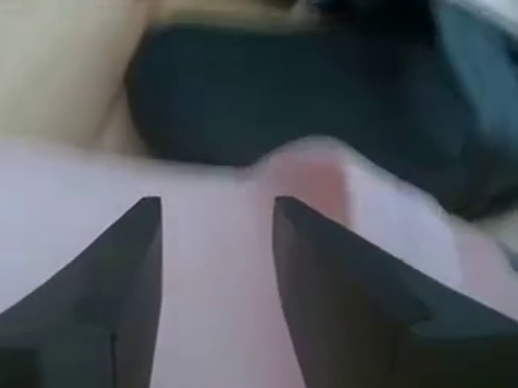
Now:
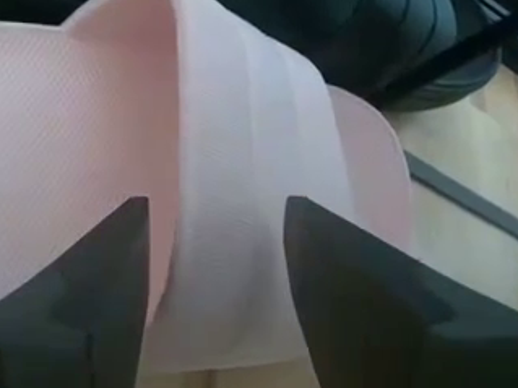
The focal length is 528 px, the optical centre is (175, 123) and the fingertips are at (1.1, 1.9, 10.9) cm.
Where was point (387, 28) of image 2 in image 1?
[490, 158]
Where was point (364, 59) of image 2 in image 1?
[471, 179]
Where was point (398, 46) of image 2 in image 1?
[500, 168]
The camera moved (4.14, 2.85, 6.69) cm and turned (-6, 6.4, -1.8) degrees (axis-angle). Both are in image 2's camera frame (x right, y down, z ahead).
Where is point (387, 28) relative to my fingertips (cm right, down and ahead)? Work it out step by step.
In image 1: (490, 158)
Lens distortion: small
Without the rotation = (490, 158) rotated by (6, -6.4, 1.8) degrees = (414, 111)
Disparity in y = 111 − 28 = 83 px
Pixels from centre = 111 − 123 = -12 px
Depth = (focal length × move down − pixels from centre × move ahead) ÷ disparity = (528 × 2.85 − (-12) × 6.69) ÷ 83 = (1504.8 − (-80.28)) ÷ 83 = 1585.08 ÷ 83 = 19.1 cm
Right of the camera = (x − centre x) × depth ÷ focal length = (387 − 175) × 19.1 ÷ 528 = 7.7 cm
Down from the camera = (y − centre y) × depth ÷ focal length = (28 − 123) × 19.1 ÷ 528 = -3.4 cm
From the fingertips = (right, down, depth) − fingertips = (7.7, -3.4, 19.1) − (1.1, 1.9, 10.9) = (6.6, -5.3, 8.2) cm
Between the fingers? no
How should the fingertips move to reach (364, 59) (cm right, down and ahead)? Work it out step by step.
In image 1: (471, 179)
Lens distortion: small
Without the rotation = (471, 179) rotated by (6, -6.4, 1.8) degrees = (395, 130)
Disparity in y = 130 − 59 = 71 px
Pixels from centre = 130 − 123 = 7 px
Depth = (focal length × move down − pixels from centre × move ahead) ÷ disparity = (528 × 2.85 − 7 × 6.69) ÷ 71 = (1504.8 − 46.83) ÷ 71 = 1457.97 ÷ 71 = 20.5 cm
Right of the camera = (x − centre x) × depth ÷ focal length = (364 − 175) × 20.5 ÷ 528 = 7.3 cm
Down from the camera = (y − centre y) × depth ÷ focal length = (59 − 123) × 20.5 ÷ 528 = -2.5 cm
From the fingertips = (right, down, depth) − fingertips = (7.3, -2.5, 20.5) − (1.1, 1.9, 10.9) = (6.2, -4.4, 9.6) cm
Between the fingers? no
